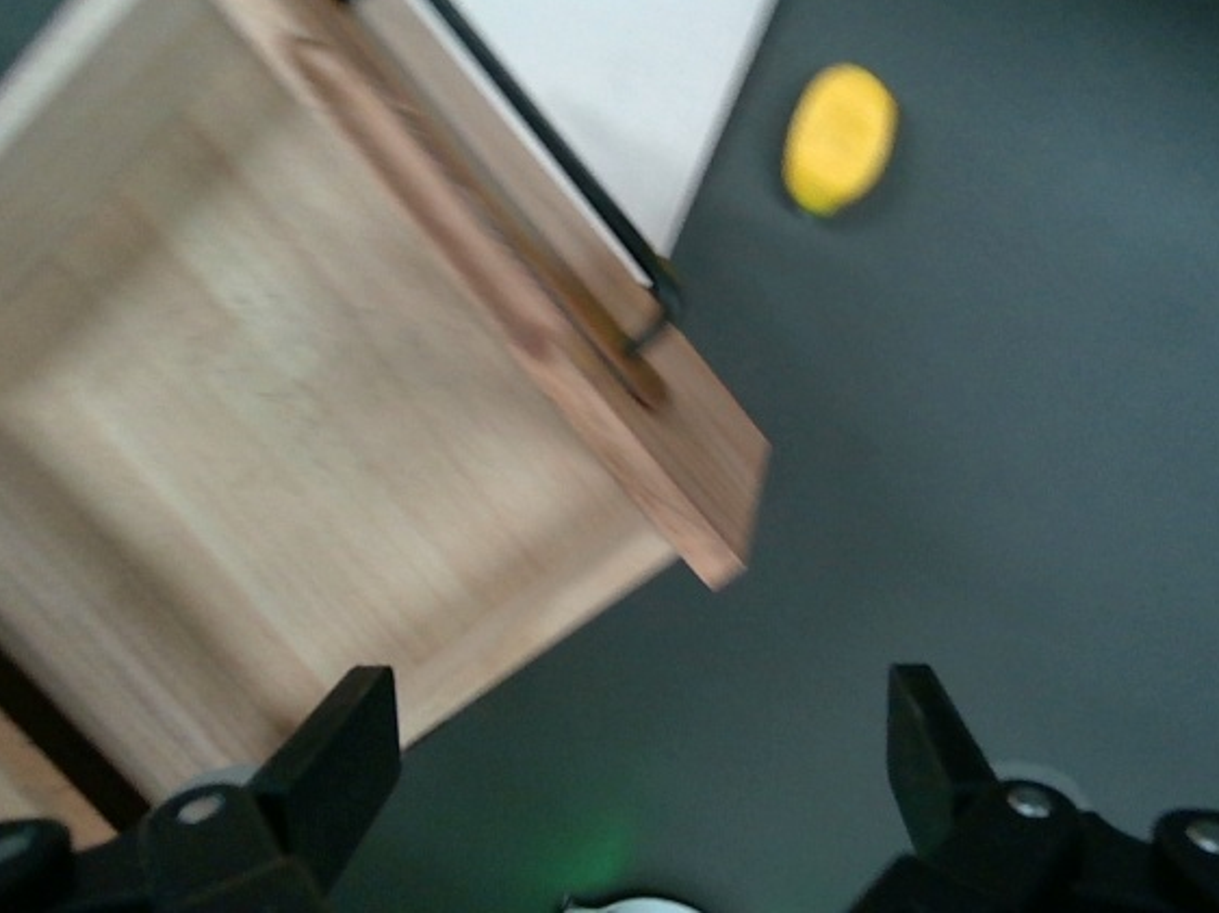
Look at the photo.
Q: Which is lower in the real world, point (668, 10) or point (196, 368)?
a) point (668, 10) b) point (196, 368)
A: a
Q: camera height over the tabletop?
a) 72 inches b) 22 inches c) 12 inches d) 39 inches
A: b
